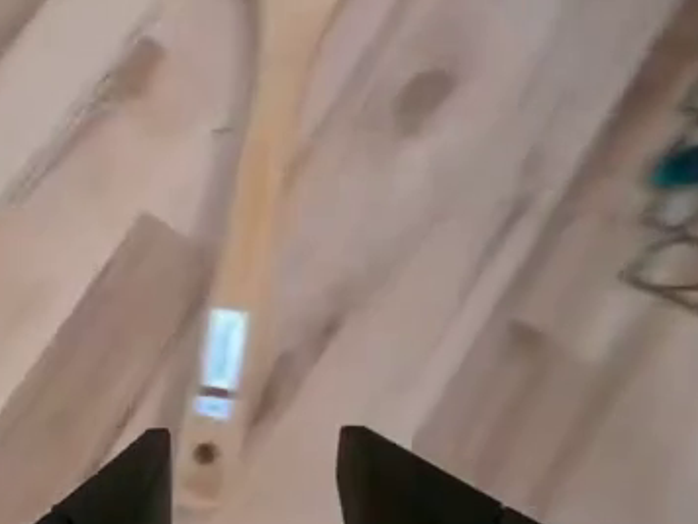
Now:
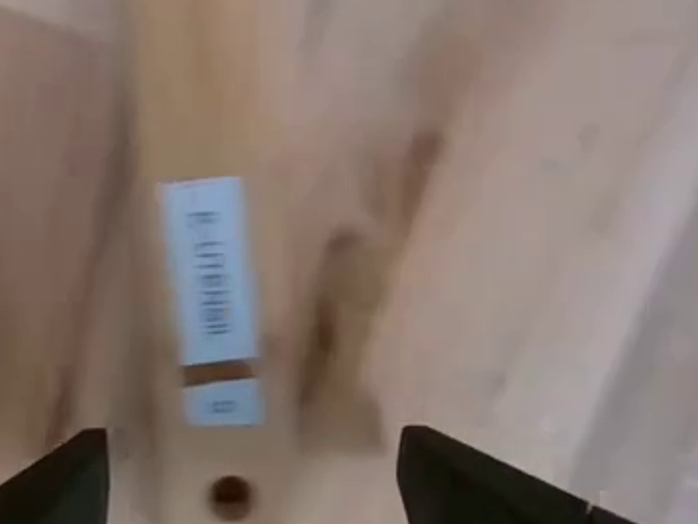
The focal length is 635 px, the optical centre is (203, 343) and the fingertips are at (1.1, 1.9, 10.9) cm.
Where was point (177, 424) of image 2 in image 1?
[190, 412]
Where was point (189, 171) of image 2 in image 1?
[229, 305]
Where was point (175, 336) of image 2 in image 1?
[201, 372]
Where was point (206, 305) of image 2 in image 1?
[219, 361]
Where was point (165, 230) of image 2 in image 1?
[211, 326]
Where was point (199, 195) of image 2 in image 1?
[229, 316]
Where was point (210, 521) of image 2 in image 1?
[194, 464]
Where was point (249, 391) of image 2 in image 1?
[227, 404]
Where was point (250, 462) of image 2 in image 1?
[219, 437]
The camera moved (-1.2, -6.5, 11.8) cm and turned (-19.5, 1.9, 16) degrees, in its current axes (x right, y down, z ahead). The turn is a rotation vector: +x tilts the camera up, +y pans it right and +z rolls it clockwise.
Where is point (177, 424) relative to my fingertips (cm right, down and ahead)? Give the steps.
Match in image 1: (190, 412)
Lens distortion: small
Corrected for the turn = (190, 412) rotated by (19.5, -1.9, -16) degrees = (158, 200)
Disparity in y = 200 - 424 = -224 px
Pixels from centre = 200 - 343 = -143 px
Depth = (focal length * move down - pixels from centre * move ahead) / disparity = (635 * (-6.5) - (-143) * 11.8) / (-224) = (-4127.5 - (-1687.4)) / (-224) = -2440.1 / (-224) = 10.9 cm
Right of the camera = (x - centre x) * depth / focal length = (177 - 203) * 10.9 / 635 = -0.4 cm
Down from the camera = (y - centre y) * depth / focal length = (424 - 343) * 10.9 / 635 = 1.4 cm
From the fingertips = (right, down, depth) - fingertips = (-0.4, 1.4, 10.9) - (1.1, 1.9, 10.9) = (-1.5, -0.5, 0.0) cm
If I closed now, would that point be between the fingertips? yes
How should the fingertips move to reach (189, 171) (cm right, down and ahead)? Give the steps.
Match in image 1: (229, 305)
Lens distortion: small
Corrected for the turn = (229, 305) rotated by (19.5, -1.9, -16) degrees = (165, 74)
Disparity in y = 74 - 171 = -97 px
Pixels from centre = 74 - 343 = -269 px
Depth = (focal length * move down - pixels from centre * move ahead) / disparity = (635 * (-6.5) - (-269) * 11.8) / (-97) = (-4127.5 - (-3174.2)) / (-97) = -953.3 / (-97) = 9.8 cm
Right of the camera = (x - centre x) * depth / focal length = (189 - 203) * 9.8 / 635 = -0.2 cm
Down from the camera = (y - centre y) * depth / focal length = (171 - 343) * 9.8 / 635 = -2.7 cm
From the fingertips = (right, down, depth) - fingertips = (-0.2, -2.7, 9.8) - (1.1, 1.9, 10.9) = (-1.3, -4.6, -1.1) cm
If I closed now, would that point be between the fingertips? no
